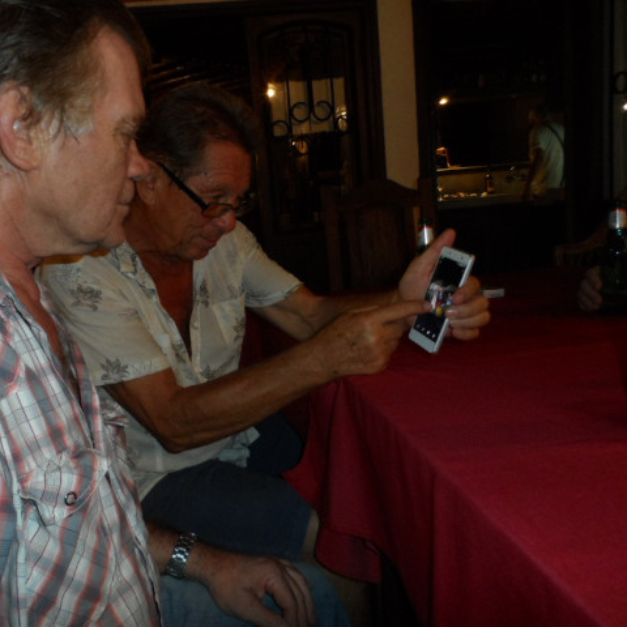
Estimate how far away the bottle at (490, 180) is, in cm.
490.0
